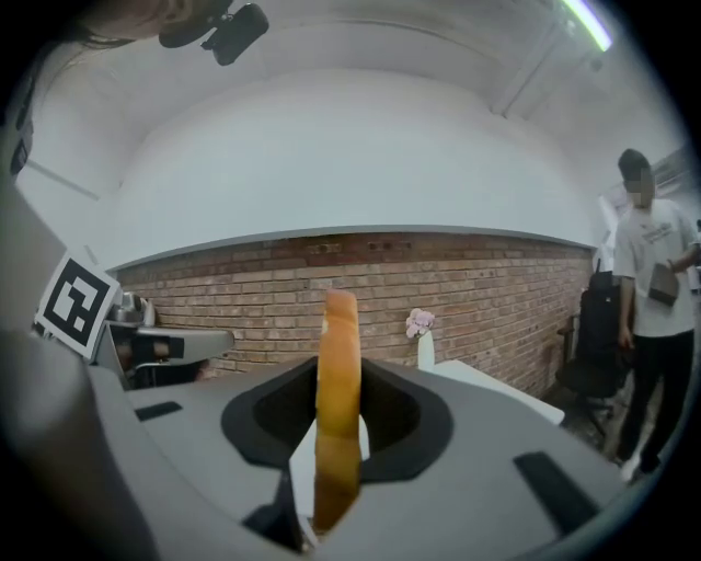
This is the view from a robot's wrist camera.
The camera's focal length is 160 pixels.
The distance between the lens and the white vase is 63.9 cm.
